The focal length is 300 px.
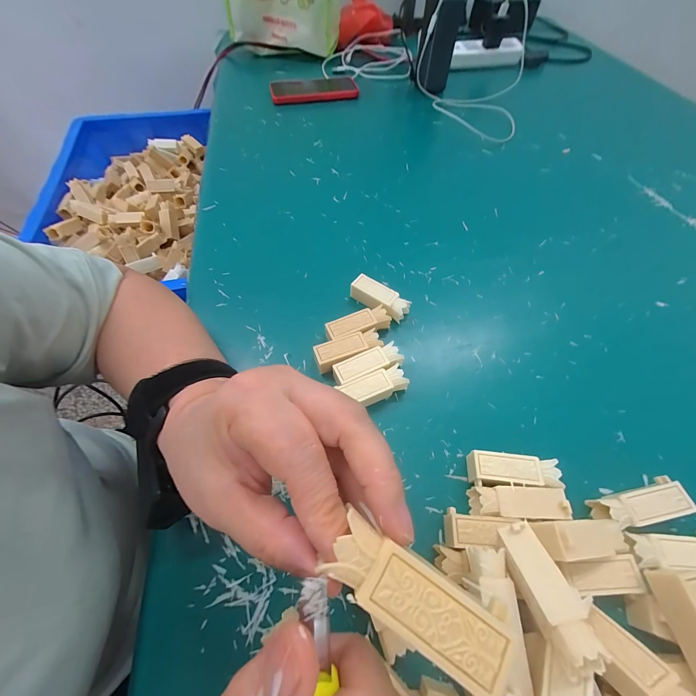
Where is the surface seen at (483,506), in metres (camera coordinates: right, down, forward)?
(0.091, 0.106, 0.203)

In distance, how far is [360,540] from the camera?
96 millimetres

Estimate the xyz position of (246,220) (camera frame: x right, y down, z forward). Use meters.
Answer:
(-0.128, -0.161, 0.382)

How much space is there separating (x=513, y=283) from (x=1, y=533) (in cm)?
43.5

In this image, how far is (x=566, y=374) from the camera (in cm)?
27.9

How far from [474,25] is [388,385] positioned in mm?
1096

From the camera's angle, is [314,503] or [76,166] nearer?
[314,503]

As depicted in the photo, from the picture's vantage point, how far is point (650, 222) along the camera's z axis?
0.394m

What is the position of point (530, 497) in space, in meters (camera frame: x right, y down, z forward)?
(0.125, 0.103, 0.208)

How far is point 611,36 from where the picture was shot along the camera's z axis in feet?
3.292

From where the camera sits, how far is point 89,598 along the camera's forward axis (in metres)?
0.173

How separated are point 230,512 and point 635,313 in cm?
41.1

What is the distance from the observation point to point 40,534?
0.534 feet

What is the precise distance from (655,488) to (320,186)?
1.556 feet

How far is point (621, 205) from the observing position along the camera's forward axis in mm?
411

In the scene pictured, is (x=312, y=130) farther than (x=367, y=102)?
No

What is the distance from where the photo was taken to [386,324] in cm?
29.1

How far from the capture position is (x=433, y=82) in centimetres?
58.0

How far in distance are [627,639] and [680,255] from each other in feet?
1.374

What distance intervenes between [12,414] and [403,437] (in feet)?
0.797

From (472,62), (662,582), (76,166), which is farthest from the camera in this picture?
(76,166)

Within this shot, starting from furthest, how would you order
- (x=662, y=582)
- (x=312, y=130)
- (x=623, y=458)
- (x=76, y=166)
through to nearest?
(x=76, y=166), (x=312, y=130), (x=623, y=458), (x=662, y=582)
